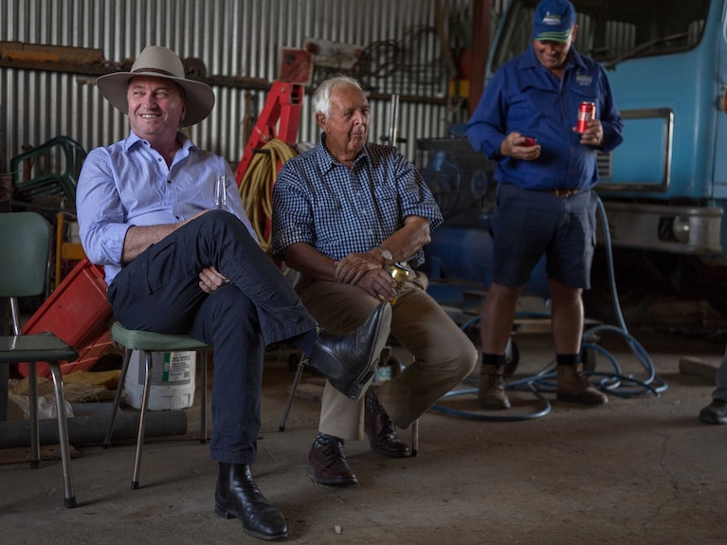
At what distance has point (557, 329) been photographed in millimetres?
3994

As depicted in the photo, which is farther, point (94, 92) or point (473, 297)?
point (94, 92)

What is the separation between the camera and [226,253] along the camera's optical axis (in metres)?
2.44

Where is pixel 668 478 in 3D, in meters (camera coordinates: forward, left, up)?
(2.97, -0.99, -0.67)

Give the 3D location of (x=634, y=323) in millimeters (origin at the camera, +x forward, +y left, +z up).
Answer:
(6494, -1933, -365)

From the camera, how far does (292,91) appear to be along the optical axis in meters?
4.53

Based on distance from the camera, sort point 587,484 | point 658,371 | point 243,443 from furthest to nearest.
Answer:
point 658,371
point 587,484
point 243,443

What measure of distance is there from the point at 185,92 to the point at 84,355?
4.65 feet

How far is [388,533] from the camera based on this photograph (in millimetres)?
2382

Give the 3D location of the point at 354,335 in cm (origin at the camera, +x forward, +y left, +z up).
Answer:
(245, 2, -17)

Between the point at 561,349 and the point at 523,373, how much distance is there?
0.71 meters

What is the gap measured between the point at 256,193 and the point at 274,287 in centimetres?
189

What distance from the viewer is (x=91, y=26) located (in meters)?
6.94

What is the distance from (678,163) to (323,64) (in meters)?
3.78

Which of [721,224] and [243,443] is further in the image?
[721,224]

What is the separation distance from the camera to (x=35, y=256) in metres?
2.80

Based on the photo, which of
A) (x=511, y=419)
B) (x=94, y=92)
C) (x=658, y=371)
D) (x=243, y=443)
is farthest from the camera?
(x=94, y=92)

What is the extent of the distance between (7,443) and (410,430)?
1.45 metres

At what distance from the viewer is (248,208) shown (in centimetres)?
424

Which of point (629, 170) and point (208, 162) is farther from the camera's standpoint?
point (629, 170)

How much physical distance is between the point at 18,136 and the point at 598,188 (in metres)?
4.28

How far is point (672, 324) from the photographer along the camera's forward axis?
20.4 ft

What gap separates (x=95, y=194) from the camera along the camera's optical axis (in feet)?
8.96
